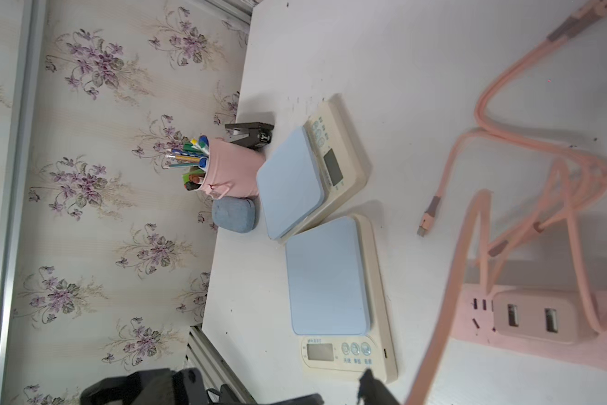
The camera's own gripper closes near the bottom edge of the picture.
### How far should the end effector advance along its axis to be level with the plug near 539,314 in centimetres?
9.1 cm

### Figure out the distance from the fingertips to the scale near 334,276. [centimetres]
28.4 cm

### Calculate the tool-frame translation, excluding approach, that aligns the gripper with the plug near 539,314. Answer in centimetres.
right by 17.7 cm and down by 5.2 cm

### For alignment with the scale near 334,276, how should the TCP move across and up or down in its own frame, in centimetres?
right by 8.3 cm and down by 13.1 cm

